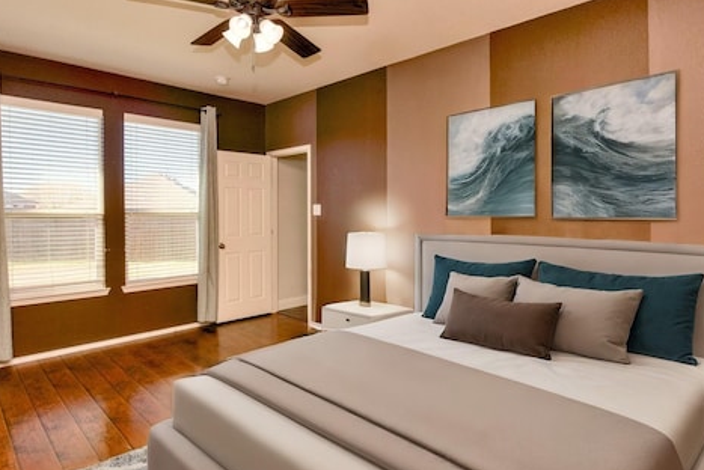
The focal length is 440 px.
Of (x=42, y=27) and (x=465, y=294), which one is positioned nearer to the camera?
(x=465, y=294)

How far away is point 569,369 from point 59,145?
432 cm

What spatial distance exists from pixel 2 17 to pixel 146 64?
113 centimetres

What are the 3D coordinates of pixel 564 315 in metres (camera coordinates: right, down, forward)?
(1.13, 0.43, 2.41)

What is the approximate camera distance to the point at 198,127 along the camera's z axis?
4.85 m

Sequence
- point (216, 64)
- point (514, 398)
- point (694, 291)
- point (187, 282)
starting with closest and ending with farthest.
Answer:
point (514, 398)
point (694, 291)
point (216, 64)
point (187, 282)

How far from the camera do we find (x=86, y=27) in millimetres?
3212

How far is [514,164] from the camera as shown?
3.28 metres

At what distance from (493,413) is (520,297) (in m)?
1.23

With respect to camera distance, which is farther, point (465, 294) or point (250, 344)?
point (250, 344)

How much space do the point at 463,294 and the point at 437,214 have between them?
1.24 m

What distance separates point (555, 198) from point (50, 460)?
11.2ft

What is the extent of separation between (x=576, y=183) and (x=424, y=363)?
68.3 inches

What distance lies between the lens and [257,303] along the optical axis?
547 centimetres

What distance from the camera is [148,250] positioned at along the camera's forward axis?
15.0 ft

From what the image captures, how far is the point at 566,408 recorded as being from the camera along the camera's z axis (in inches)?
64.9

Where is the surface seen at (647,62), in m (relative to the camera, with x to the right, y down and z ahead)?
(1.77, -1.04, 2.69)

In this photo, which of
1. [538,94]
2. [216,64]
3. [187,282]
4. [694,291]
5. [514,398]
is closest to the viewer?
[514,398]

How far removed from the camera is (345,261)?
439 centimetres

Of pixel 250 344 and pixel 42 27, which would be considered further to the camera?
pixel 250 344

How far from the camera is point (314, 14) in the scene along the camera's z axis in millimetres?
2219

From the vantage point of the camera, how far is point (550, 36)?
308 centimetres

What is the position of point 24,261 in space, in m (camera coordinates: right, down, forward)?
(-2.85, 0.23, 3.79)
